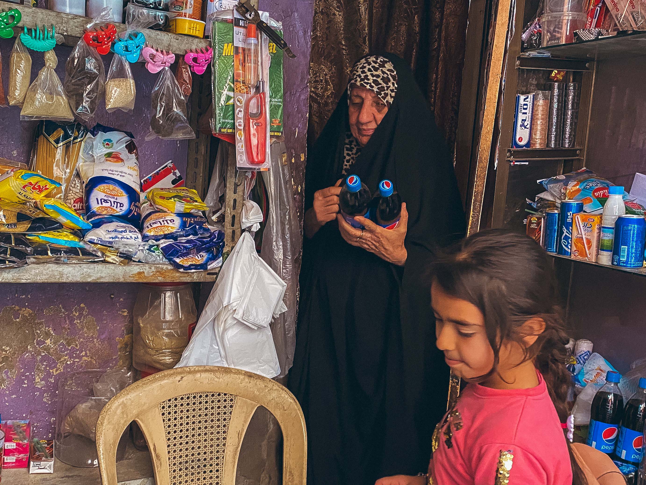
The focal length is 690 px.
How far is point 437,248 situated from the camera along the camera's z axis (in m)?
2.12

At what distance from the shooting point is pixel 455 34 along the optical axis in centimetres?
276

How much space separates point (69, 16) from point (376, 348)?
1290 millimetres

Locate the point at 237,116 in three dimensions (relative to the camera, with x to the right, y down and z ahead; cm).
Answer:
(-21, -31, 172)

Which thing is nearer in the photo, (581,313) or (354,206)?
(354,206)

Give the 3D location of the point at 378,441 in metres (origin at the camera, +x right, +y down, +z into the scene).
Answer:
(0.18, 0.65, 2.23)

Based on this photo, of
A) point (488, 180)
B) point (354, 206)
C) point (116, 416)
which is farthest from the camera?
point (488, 180)

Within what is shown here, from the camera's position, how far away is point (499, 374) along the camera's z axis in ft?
4.56

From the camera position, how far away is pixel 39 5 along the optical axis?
1619 millimetres

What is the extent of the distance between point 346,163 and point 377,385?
727mm

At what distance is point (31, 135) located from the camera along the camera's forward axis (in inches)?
71.9

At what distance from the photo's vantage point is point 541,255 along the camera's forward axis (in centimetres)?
143

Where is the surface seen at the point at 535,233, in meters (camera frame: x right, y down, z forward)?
(0.71, -0.03, 2.34)

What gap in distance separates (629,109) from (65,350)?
197cm

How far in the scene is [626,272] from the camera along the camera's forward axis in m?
1.96

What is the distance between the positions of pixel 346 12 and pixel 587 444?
5.57 feet

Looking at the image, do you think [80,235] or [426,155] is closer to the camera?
[80,235]

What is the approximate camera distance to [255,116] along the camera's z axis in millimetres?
1754

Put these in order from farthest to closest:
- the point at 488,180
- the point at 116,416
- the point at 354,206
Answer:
the point at 488,180 > the point at 354,206 > the point at 116,416

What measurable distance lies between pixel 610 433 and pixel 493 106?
1.03 metres

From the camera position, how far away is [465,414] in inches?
56.4

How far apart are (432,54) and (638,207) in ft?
3.55

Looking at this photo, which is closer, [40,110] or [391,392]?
[40,110]
